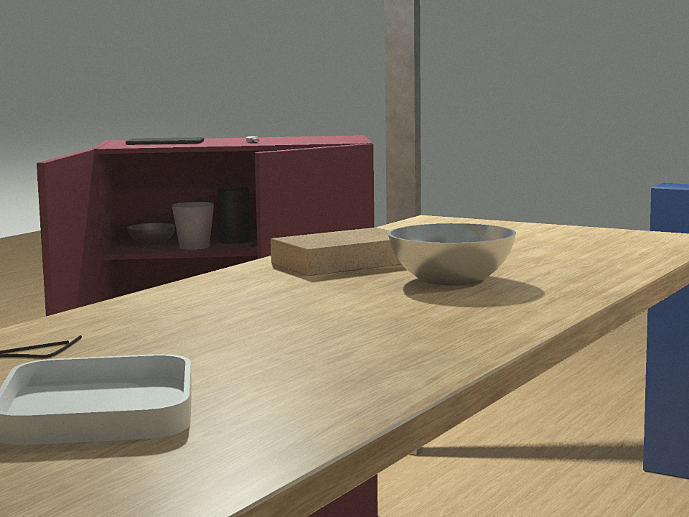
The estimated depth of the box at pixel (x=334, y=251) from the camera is 4.8 ft.
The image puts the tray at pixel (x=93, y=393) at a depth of 3.2 ft.
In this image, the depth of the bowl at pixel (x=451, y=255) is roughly 4.4 ft.
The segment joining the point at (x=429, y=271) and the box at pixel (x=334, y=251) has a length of 0.5 ft.
